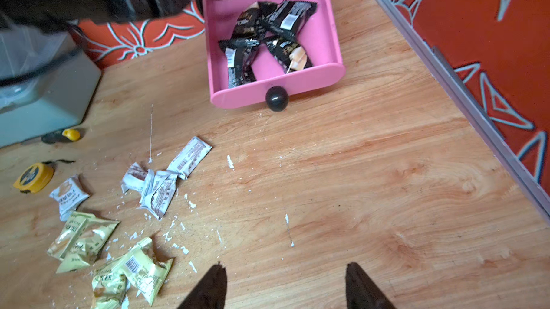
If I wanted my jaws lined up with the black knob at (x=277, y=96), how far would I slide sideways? Left 1.1 cm.
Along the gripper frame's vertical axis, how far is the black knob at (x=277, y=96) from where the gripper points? Up 4.0 cm.
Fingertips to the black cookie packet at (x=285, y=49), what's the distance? 24.6 cm.
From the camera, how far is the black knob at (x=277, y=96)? 25.2 cm.
